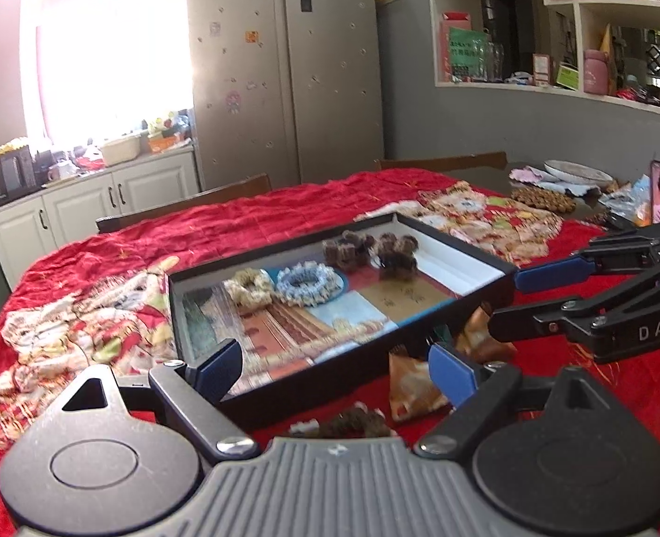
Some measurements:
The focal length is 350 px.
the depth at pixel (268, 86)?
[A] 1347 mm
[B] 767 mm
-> A
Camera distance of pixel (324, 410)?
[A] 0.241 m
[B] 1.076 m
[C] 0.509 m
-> A
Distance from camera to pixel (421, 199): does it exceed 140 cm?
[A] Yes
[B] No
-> B
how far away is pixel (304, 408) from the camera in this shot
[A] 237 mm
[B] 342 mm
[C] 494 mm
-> A
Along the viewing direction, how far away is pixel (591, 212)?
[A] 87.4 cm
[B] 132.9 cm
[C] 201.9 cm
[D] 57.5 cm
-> D
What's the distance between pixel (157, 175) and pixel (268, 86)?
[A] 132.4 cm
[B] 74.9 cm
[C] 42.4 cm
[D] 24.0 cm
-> B
